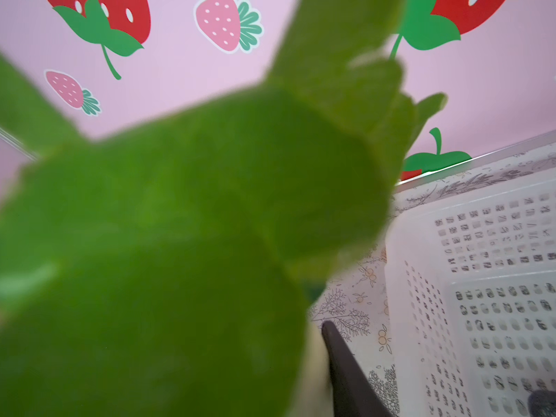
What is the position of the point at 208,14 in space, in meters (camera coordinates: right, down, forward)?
(-0.101, -0.264, 0.334)

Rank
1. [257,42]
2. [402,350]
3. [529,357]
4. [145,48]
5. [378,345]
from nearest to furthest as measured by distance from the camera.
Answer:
[402,350] < [529,357] < [378,345] < [257,42] < [145,48]

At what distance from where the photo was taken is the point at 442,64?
31.6 cm

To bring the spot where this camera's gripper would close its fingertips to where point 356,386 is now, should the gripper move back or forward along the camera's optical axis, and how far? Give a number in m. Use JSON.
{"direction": "back", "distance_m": 0.032}

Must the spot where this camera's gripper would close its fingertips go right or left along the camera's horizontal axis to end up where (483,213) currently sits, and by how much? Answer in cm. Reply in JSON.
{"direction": "right", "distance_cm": 21.0}

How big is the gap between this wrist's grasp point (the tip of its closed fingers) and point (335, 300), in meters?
0.31

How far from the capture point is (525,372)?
0.21 meters

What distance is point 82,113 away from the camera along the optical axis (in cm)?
49.6

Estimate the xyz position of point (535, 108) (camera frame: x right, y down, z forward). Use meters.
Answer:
(0.372, -0.135, 0.327)

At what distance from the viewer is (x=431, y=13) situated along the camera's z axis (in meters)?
0.28

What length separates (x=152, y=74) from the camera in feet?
1.35

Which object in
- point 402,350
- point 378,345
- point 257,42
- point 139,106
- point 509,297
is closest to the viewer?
point 402,350

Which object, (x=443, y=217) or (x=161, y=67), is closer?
(x=443, y=217)

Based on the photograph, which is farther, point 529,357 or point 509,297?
point 509,297

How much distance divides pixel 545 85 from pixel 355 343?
417mm

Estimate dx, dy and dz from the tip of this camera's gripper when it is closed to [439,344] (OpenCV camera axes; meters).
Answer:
(0.157, 0.075, 0.132)

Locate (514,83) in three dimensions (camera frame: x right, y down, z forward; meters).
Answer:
(0.327, -0.161, 0.314)

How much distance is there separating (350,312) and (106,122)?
59.2cm

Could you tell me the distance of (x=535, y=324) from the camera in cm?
22.7

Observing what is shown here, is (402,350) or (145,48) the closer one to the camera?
(402,350)

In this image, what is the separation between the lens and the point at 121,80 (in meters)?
0.43

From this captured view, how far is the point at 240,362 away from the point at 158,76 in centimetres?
47.4

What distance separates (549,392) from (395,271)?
0.435 ft

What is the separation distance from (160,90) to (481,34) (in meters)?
0.50

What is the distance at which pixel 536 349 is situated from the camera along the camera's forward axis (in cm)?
21.8

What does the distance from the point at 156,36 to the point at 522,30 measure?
505mm

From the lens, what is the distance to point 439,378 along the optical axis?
20.2 centimetres
